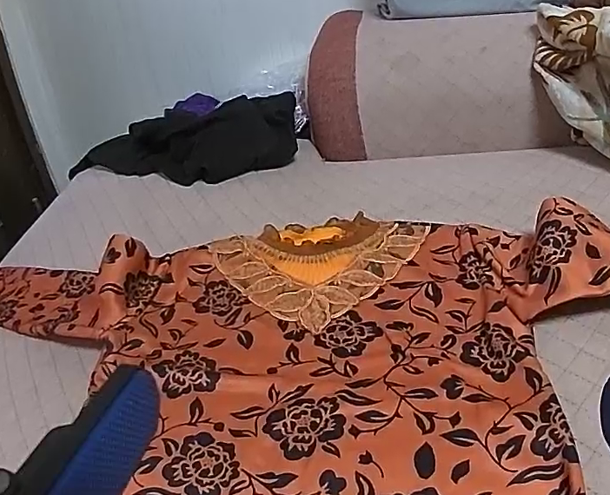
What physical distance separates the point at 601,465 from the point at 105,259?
0.593 metres

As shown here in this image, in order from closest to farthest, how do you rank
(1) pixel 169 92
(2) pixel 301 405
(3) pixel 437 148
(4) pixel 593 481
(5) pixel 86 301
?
(4) pixel 593 481
(2) pixel 301 405
(5) pixel 86 301
(3) pixel 437 148
(1) pixel 169 92

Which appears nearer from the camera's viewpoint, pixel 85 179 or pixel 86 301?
pixel 86 301

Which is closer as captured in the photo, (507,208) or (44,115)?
(507,208)

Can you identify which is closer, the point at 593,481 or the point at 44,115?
the point at 593,481

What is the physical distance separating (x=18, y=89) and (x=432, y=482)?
1.332 metres

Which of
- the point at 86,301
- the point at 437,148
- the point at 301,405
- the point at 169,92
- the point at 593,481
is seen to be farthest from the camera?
the point at 169,92

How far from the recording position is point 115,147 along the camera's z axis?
3.499ft

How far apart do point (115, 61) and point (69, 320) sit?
0.853m

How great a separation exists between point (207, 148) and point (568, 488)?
747mm

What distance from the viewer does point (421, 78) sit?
0.859 metres

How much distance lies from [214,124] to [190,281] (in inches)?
13.89

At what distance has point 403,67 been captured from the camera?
86.9cm

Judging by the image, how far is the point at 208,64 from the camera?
3.950ft

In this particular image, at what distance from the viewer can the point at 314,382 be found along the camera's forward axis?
0.494 m

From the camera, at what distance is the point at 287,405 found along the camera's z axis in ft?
1.550

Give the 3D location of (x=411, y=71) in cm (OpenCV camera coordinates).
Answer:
(17.8, -29.9, 86.4)

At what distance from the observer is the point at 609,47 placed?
646 millimetres

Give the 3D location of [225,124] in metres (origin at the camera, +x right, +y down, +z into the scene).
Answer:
(-0.140, -0.210, 0.905)

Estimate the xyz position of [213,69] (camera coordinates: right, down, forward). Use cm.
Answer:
(-22.5, -41.7, 120.8)

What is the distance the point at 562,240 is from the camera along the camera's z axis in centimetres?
52.6

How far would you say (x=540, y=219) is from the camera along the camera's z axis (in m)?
0.562

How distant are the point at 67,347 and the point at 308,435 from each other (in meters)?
0.343
